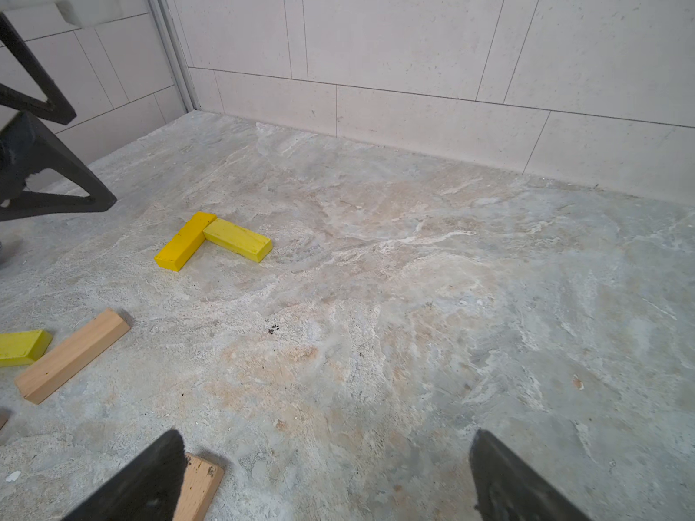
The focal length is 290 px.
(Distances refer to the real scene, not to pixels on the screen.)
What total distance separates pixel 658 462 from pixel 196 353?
1.186 ft

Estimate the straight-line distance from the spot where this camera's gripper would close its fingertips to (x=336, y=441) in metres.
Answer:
0.14

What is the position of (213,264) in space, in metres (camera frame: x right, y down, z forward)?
(-0.163, 0.005, 0.340)

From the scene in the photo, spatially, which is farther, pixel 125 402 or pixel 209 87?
pixel 209 87

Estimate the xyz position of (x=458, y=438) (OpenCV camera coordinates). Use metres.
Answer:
(0.082, 0.123, 0.218)

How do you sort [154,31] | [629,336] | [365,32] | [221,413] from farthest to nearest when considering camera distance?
[154,31] > [365,32] > [629,336] > [221,413]

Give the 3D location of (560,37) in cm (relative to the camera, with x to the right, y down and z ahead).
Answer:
(24.9, -24.5, 38.4)

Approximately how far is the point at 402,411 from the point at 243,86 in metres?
0.65

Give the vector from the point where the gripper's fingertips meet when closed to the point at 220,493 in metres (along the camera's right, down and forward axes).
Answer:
(-0.081, 0.097, 0.097)

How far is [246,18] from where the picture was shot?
530mm

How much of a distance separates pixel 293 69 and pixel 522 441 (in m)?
0.60

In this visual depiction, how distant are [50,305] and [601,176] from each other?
71.7cm

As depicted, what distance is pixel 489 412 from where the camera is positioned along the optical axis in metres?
0.23

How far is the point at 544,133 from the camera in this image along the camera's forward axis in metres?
0.44

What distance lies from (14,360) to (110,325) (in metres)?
0.09

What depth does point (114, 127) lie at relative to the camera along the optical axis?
1.943ft

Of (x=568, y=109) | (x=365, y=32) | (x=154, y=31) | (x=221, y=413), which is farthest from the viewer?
(x=154, y=31)

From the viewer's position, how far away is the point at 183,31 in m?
0.61

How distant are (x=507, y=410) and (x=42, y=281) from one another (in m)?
0.51

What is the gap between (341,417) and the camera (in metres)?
0.23

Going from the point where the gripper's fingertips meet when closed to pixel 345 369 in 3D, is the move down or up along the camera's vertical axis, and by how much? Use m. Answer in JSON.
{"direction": "down", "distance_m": 0.034}

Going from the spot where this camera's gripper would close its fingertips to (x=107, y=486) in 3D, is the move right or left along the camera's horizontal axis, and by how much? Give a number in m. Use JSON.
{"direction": "left", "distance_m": 0.051}

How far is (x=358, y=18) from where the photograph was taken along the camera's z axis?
452 mm

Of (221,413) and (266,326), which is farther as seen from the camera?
(266,326)

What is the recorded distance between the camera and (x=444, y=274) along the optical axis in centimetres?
32.8

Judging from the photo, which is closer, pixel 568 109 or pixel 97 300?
pixel 97 300

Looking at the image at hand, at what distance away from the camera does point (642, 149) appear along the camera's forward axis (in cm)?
41.3
